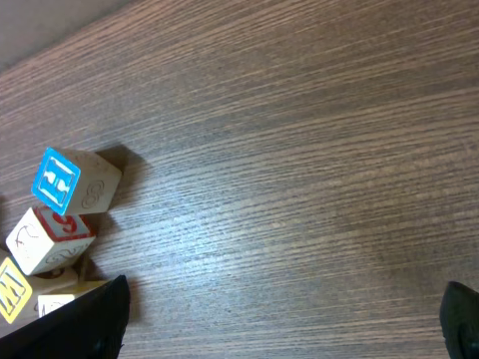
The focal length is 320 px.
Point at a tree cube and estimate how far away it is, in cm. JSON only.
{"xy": [76, 180], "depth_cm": 17.7}
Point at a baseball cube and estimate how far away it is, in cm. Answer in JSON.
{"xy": [14, 289], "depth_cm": 18.8}
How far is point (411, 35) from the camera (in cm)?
15.4
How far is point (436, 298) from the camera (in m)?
0.15
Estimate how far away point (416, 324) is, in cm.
15.1
